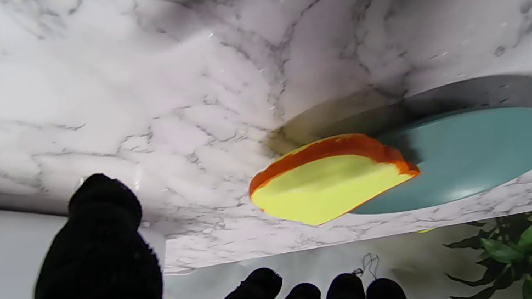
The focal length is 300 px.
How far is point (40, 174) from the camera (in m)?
0.230
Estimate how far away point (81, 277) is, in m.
0.062
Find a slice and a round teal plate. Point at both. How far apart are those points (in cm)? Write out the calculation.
Slice: pixel (326, 177), depth ≈ 19.2 cm
Round teal plate: pixel (472, 148), depth ≈ 22.8 cm
Gap in the image plane ≈ 12.2 cm
Depth gap = 22.8 - 19.2 = 3.6 cm
Straight-line distance = √(gap in the image plane² + depth gap²) = √(12.2² + 3.6²) = 12.7 cm
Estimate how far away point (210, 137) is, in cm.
20.7
